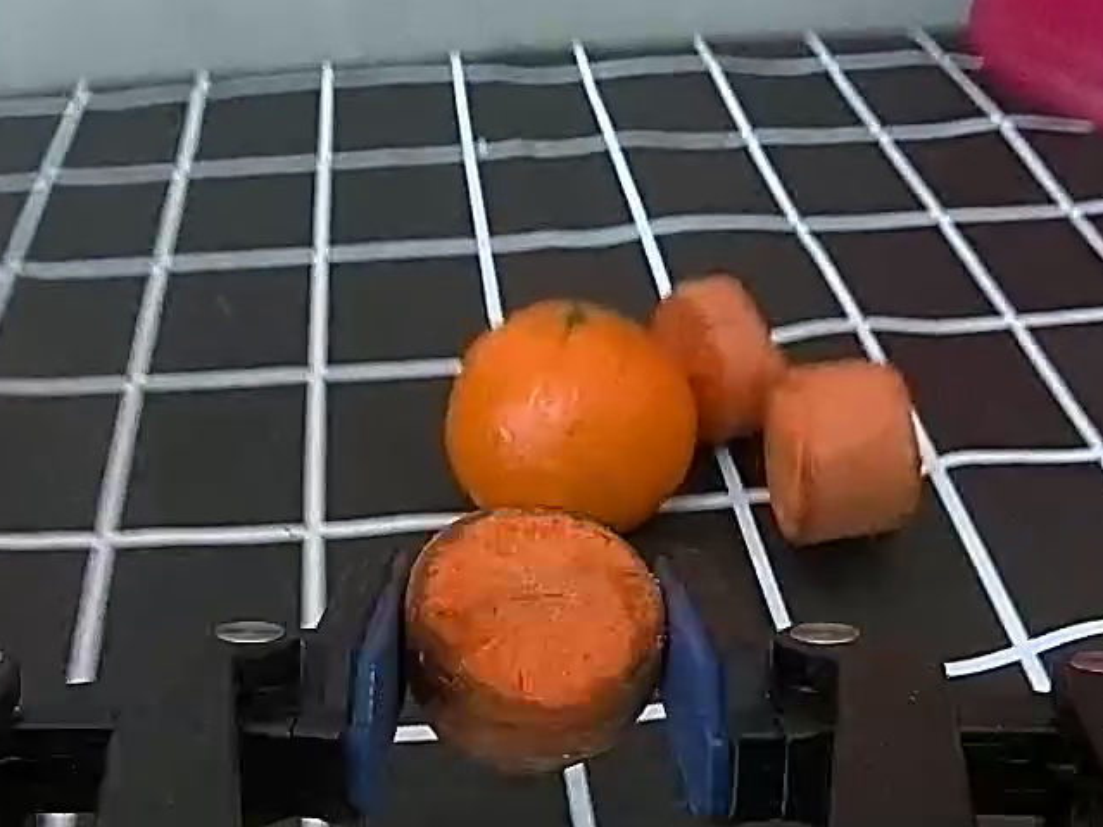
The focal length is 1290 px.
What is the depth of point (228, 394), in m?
0.263
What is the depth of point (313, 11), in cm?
42.9
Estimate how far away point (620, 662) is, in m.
0.121
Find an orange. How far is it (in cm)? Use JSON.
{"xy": [568, 411], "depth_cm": 21.1}
